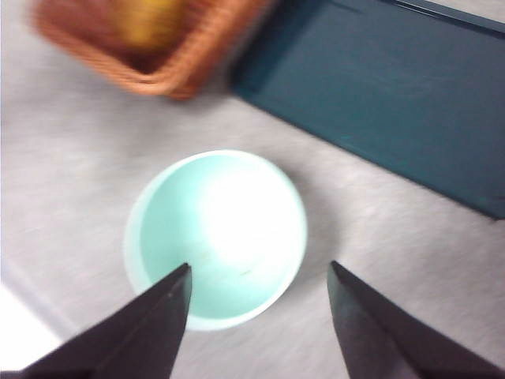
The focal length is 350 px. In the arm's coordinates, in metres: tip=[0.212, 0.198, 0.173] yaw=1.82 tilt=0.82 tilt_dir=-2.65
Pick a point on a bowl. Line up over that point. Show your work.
Bowl: pixel (223, 212)
Spot straight below the gripper: (310, 312)
Offset right in the picture ≈ -0.069 m
Offset up in the picture ≈ 0.079 m
Picture right, in the arm's axes = (cos(yaw), sin(yaw)) = (cos(1.82), sin(1.82)) = (-0.247, 0.969)
Picture up, in the arm's axes = (-sin(yaw), cos(yaw)) = (-0.969, -0.247)
Move = offset right * picture right + offset up * picture up = -0.069 * (-0.247, 0.969) + 0.079 * (-0.969, -0.247) = (-0.060, -0.086) m
Target = tip + move = (0.212, 0.198) + (-0.060, -0.086) = (0.152, 0.112) m
Length of the move = sqrt((-0.060)^2 + (-0.086)^2) = 0.105 m
Lined up before moving (within 0.02 m)? 0.105 >= 0.02, so no
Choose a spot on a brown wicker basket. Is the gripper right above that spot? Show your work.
Brown wicker basket: pixel (77, 25)
Spot straight below the gripper: (310, 312)
Offset right in the picture ≈ -0.221 m
Offset up in the picture ≈ 0.281 m
Picture right, in the arm's axes = (cos(yaw), sin(yaw)) = (cos(1.82), sin(1.82)) = (-0.247, 0.969)
Picture up, in the arm's axes = (-sin(yaw), cos(yaw)) = (-0.969, -0.247)
Move = offset right * picture right + offset up * picture up = -0.221 * (-0.247, 0.969) + 0.281 * (-0.969, -0.247) = (-0.218, -0.284) m
Target = tip + move = (0.212, 0.198) + (-0.218, -0.284) = (-0.006, -0.086) m
Length of the move = sqrt((-0.218)^2 + (-0.284)^2) = 0.358 m
Lined up (within 0.02 m)? 0.358 >= 0.02, so no
